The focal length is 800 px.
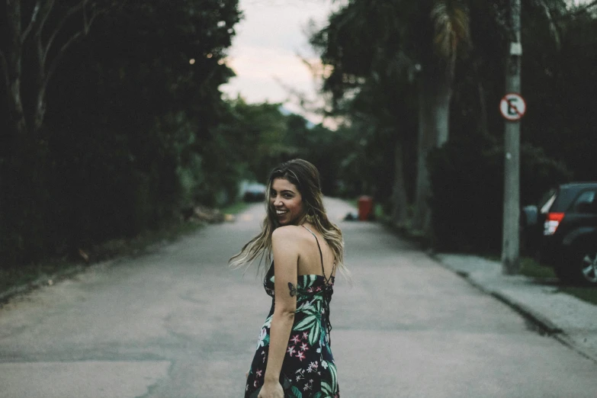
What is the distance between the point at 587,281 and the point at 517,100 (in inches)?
136

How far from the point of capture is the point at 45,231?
14414 mm

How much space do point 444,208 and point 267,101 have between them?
35.6 meters

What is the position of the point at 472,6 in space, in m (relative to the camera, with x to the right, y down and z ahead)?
(4.07, -4.51, 18.75)

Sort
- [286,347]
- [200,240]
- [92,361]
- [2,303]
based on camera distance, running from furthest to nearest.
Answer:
[200,240], [2,303], [92,361], [286,347]

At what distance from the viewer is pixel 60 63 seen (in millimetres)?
16812

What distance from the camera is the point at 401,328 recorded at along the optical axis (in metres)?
9.30

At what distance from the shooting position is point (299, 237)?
10.4 ft

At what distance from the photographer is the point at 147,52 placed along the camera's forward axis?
670 inches

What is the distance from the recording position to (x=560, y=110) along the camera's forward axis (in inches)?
965

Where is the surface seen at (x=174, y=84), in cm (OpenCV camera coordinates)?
(-274, -254, 1775)

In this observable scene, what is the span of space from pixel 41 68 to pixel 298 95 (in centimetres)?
3023

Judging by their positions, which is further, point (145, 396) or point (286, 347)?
point (145, 396)

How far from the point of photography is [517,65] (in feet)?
47.3

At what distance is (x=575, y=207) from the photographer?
12.7 metres

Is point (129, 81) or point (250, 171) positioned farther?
point (250, 171)

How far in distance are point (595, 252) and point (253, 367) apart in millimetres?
10648

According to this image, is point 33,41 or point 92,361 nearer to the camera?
point 92,361

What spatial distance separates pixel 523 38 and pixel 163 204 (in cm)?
1241

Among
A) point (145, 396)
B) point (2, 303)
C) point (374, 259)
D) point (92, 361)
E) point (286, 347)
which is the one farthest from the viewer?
point (374, 259)

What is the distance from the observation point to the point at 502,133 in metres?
27.0

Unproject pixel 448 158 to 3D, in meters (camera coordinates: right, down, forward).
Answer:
(3.63, -0.97, 19.34)

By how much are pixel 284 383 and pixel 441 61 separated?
20.2 metres
